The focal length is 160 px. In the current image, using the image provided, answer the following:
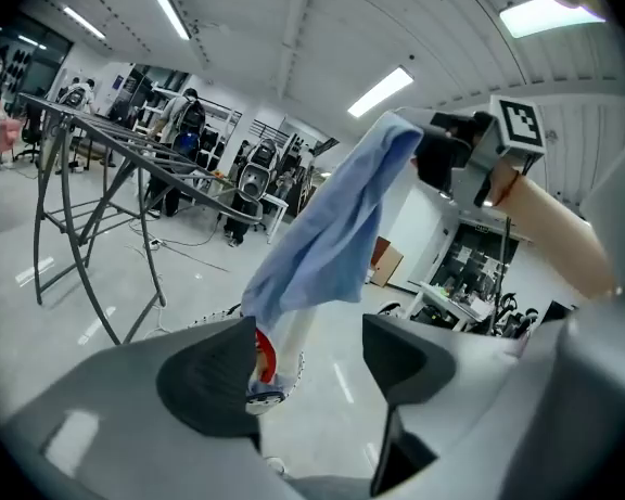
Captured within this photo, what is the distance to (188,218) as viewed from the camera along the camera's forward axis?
2.061 meters

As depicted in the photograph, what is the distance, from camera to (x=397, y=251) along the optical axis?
11.311ft

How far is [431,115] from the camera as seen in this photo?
12.6cm

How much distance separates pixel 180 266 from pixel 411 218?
4.228m

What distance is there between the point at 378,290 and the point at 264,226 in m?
2.808

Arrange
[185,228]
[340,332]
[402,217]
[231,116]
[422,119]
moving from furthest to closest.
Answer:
[402,217] > [231,116] > [185,228] > [340,332] > [422,119]

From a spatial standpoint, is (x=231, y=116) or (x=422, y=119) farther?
(x=231, y=116)

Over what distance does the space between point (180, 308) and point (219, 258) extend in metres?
0.835

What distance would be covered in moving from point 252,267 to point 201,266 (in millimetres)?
589

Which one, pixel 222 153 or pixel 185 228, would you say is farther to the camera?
pixel 222 153

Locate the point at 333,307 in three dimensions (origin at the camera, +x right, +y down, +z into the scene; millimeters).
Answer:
(246, 678, 1873)

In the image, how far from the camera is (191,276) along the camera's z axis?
1.184m

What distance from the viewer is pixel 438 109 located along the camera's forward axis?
1.338m

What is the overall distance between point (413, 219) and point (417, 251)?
0.914 metres

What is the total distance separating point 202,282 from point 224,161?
2.893m

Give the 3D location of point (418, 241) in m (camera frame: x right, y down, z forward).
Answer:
(2.707, -0.190, 3.765)

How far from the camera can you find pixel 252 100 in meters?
2.543

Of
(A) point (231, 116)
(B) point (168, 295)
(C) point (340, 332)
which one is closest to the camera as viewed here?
(B) point (168, 295)

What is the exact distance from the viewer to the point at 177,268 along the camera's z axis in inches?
45.33

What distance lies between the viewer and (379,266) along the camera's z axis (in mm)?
3438

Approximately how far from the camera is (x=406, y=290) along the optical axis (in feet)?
14.187

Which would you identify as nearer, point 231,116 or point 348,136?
point 231,116

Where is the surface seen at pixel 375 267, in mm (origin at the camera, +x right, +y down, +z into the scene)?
(1370, 388, 3416)
